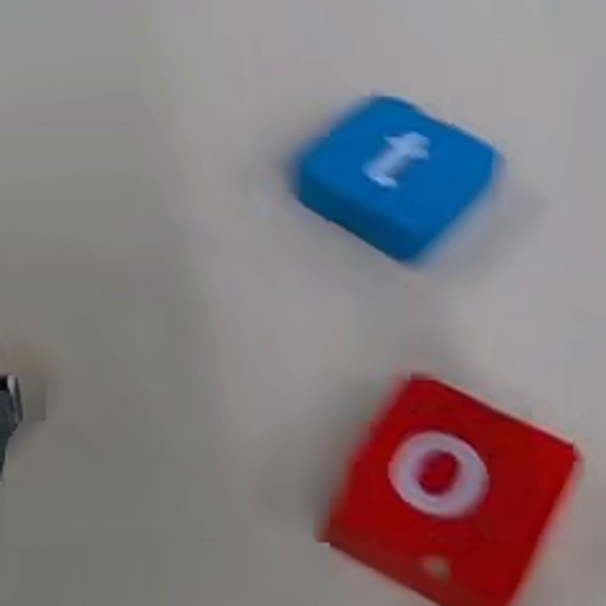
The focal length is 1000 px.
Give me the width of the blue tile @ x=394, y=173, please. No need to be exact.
32 mm
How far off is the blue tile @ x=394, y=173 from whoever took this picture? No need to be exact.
199 mm
